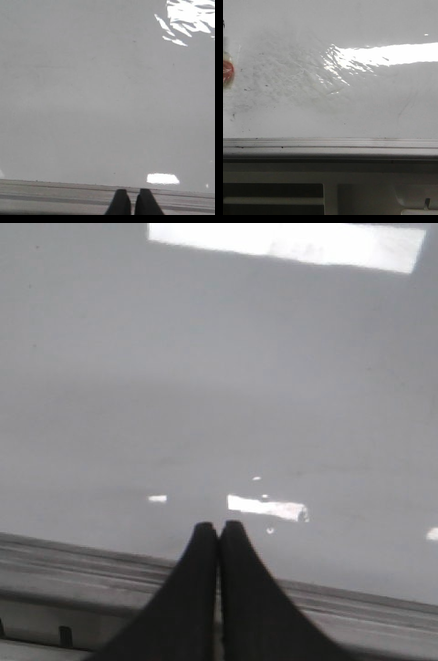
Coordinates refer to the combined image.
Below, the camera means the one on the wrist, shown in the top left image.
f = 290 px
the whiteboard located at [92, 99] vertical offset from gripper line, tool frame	0.9 inches up.
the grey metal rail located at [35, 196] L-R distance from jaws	2.3 inches to the left.
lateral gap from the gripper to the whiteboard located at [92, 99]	1.0 inches to the left.
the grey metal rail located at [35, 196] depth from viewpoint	6.7 inches.
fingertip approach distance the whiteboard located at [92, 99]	3.6 inches.
